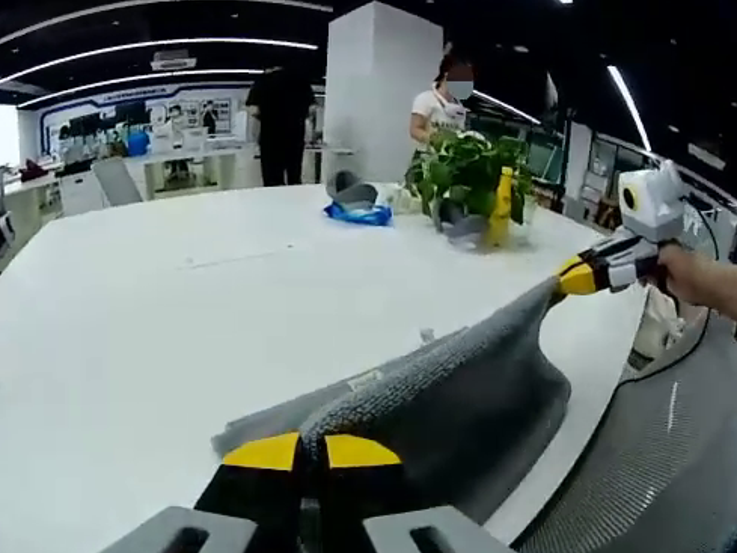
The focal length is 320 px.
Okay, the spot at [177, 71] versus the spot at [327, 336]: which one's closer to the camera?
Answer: spot at [327, 336]
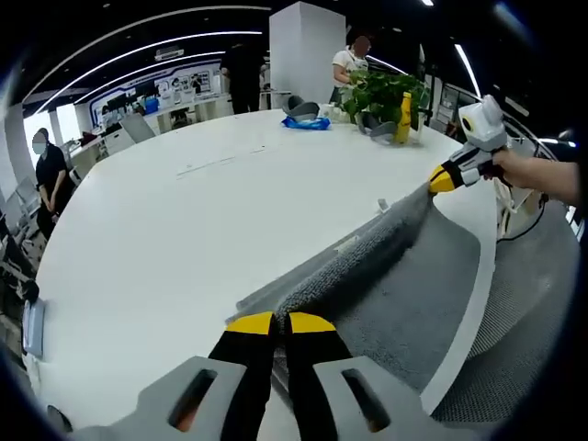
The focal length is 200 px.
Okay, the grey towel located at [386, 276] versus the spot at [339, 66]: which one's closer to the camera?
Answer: grey towel located at [386, 276]
